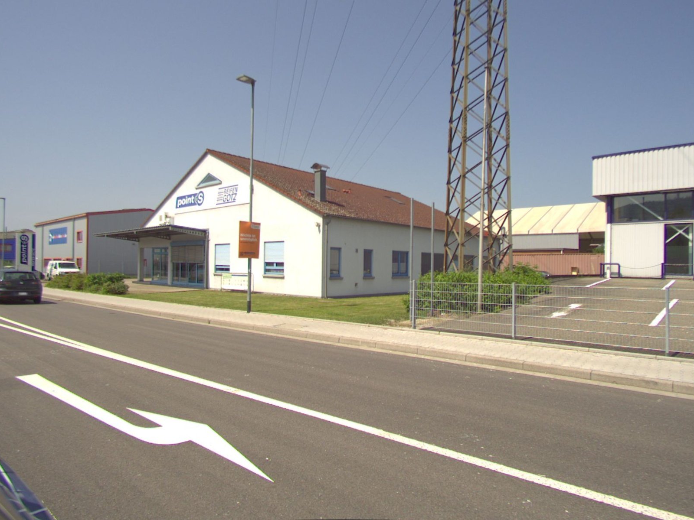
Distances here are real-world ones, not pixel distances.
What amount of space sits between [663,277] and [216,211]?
25.0 meters

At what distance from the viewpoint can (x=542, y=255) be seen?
40823 mm

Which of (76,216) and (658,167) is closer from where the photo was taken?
(658,167)

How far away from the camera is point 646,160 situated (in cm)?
2213

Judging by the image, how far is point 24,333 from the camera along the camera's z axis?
1020cm

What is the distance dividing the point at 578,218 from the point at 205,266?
48.9 m

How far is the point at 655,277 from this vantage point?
22.2 m

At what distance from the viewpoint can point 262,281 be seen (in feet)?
77.4

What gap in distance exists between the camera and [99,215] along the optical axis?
51333mm

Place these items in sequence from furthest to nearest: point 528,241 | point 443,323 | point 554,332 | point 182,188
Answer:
point 528,241 → point 182,188 → point 443,323 → point 554,332

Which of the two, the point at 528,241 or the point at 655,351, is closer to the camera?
the point at 655,351

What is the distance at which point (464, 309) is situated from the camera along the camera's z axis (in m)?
12.6

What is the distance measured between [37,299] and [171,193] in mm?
14784

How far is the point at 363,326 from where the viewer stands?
11.1 m

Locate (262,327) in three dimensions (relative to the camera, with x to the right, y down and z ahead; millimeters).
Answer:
(-2232, 1729, 11435)

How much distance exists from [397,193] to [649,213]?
22.0 meters

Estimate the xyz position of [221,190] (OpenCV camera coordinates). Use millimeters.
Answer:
(-7736, -4177, 26578)

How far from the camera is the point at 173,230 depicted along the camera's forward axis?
85.0 ft

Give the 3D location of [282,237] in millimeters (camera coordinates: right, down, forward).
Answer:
(-3395, -1136, 22637)

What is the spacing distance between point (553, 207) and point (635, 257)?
44117 millimetres

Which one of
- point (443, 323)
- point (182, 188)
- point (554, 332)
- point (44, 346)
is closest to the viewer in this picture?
point (44, 346)

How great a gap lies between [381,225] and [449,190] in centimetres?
507
